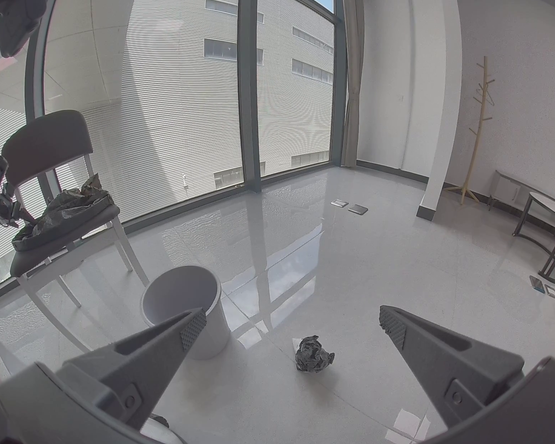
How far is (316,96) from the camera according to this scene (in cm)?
195.1

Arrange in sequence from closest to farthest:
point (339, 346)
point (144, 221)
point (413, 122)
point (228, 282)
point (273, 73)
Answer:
point (339, 346)
point (228, 282)
point (144, 221)
point (273, 73)
point (413, 122)

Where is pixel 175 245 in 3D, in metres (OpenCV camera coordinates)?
(-0.595, 0.134, 1.001)

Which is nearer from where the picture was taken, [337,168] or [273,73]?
[273,73]

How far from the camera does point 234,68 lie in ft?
4.05

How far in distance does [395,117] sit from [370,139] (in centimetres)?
46.8

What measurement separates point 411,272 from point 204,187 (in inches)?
61.12

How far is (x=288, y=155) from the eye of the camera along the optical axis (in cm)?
199.6

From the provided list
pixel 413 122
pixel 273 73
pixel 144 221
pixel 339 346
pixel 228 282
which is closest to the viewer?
pixel 339 346

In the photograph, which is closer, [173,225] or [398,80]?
[173,225]

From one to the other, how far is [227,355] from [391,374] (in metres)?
0.52

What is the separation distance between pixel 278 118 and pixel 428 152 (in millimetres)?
1931

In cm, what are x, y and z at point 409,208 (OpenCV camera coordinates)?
(112.4, -11.2, 134.5)

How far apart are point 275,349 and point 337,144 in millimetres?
2580

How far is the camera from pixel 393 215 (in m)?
1.25

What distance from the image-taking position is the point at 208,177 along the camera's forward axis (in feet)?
4.85

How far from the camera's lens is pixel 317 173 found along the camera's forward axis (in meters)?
2.20

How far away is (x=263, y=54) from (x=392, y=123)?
6.056 feet

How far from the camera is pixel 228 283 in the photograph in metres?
0.77

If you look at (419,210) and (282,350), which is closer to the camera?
(282,350)

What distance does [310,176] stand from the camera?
2060 millimetres

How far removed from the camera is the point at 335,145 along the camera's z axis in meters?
2.45

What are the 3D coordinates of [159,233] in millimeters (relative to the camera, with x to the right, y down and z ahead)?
(-768, 75, 1099)
